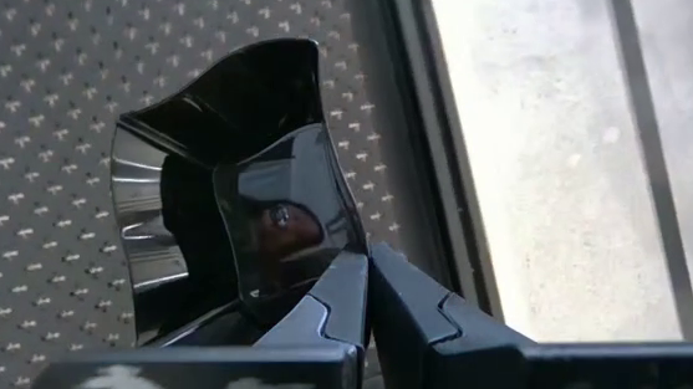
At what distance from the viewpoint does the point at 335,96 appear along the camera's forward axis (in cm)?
20.1

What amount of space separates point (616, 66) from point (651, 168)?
340mm

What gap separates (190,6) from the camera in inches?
7.39

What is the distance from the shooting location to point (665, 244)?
129.0cm

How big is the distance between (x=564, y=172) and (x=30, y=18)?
1.267m

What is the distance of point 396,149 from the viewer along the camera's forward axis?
0.206 meters

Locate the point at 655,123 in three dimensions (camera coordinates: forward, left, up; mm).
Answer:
(1286, -971, 223)

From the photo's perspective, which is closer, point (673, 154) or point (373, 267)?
point (373, 267)

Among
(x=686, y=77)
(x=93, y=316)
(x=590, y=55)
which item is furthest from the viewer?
(x=686, y=77)

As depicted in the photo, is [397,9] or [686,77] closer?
[397,9]

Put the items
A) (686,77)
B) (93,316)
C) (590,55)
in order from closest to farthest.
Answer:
(93,316) → (590,55) → (686,77)

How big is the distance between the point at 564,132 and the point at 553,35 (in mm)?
285

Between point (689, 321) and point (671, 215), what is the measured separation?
340 mm

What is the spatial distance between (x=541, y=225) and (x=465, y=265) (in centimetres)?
107.7

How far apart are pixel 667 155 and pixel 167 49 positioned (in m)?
1.574

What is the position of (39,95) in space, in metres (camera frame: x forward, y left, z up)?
(0.173, 0.135, 0.044)

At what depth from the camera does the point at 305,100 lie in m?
0.160

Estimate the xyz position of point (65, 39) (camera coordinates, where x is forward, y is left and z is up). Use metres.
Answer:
(0.176, 0.125, 0.069)

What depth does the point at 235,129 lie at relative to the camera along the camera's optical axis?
164 mm

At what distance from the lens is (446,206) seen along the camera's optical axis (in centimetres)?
20.0

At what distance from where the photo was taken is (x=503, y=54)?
1.141 meters

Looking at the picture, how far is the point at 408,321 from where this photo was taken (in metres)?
0.070

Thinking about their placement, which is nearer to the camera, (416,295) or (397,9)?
(416,295)
